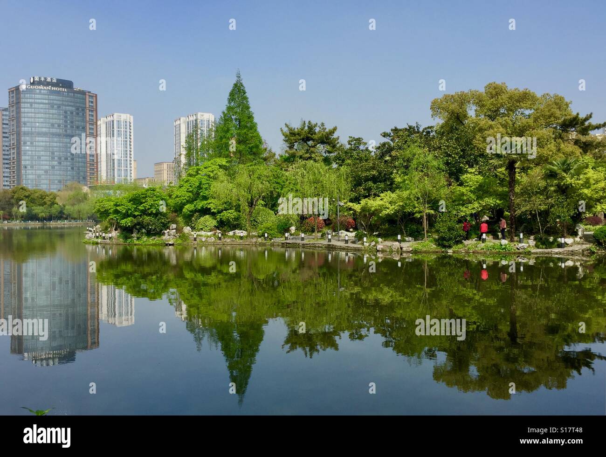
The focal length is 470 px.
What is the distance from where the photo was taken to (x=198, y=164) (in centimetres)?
5503

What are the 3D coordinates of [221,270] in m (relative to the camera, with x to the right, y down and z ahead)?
(-3.82, 1.98, 22.06)

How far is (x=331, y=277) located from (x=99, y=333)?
10.3 metres

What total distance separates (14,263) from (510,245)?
2797cm

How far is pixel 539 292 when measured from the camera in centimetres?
1546

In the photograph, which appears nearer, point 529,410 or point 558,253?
point 529,410

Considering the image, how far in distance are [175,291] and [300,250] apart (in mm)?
17196

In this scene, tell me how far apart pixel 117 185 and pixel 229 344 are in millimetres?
52572

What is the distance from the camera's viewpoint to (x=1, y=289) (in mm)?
17281

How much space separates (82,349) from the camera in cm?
1032

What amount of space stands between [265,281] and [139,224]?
1049 inches

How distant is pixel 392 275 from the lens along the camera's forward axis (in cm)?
1986

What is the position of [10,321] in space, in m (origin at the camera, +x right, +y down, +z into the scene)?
(-7.89, 2.51, 12.68)

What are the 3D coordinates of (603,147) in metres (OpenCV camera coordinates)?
(25.79, -6.97, 40.22)

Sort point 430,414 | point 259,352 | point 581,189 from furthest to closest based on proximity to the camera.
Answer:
point 581,189, point 259,352, point 430,414

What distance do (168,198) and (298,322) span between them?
36.9 meters

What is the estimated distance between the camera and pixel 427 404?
7.08 metres

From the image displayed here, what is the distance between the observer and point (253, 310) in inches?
532

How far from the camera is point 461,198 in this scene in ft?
106

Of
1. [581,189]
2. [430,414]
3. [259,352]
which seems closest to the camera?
[430,414]

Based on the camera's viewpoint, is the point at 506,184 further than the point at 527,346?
Yes

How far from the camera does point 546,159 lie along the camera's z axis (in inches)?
1260
